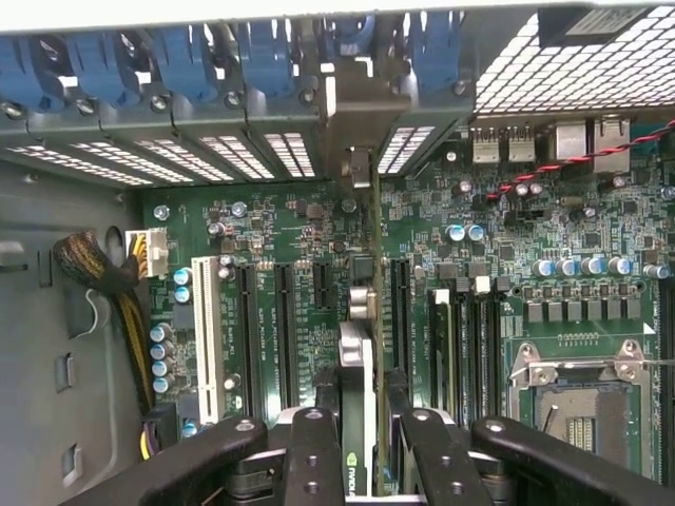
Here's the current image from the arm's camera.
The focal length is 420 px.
* **pixel x=478, y=157 depth from viewpoint (cm):** 20.7
* **pixel x=536, y=186 distance to camera (cm):** 20.9
* **pixel x=593, y=462 depth (from camera) (cm):** 8.5
* **depth to pixel x=664, y=254 (cm):** 22.1
